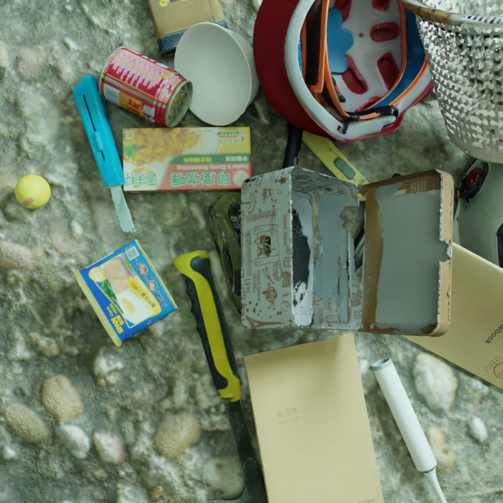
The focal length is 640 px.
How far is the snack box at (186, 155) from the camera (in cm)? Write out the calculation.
Edge pixels: (122, 161), (250, 158)
Real size ≈ 15.7 cm
Apparent size = √((250 − 122)² + (161 − 158)²) = 128 px
Distance from the camera = focal length × real size ÷ apparent size = 640 × 15.7 ÷ 128 = 78.5 cm
